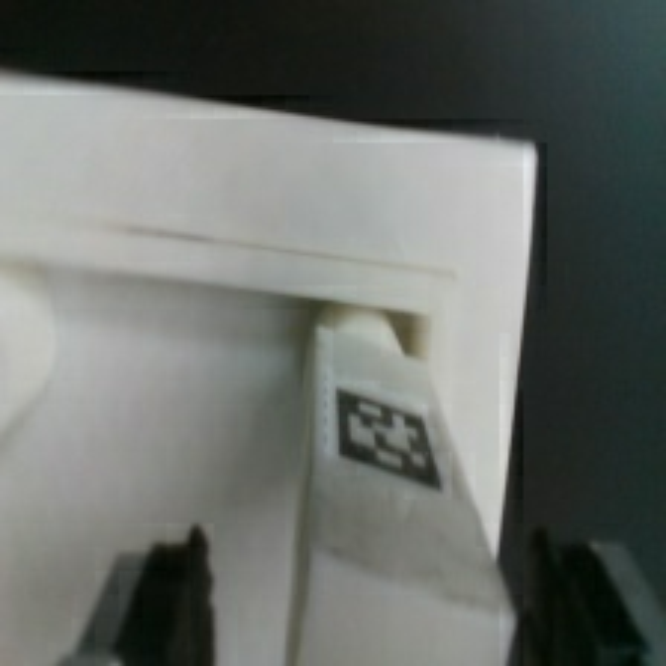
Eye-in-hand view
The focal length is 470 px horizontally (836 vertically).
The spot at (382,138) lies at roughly five inches from the camera.
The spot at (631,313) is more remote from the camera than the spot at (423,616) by four inches.
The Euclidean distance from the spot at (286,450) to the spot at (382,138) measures three inches.
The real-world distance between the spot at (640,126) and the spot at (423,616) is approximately five inches.
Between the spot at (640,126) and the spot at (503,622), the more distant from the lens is the spot at (640,126).
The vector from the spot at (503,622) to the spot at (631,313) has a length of five inches.
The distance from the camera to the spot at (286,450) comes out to seven inches.
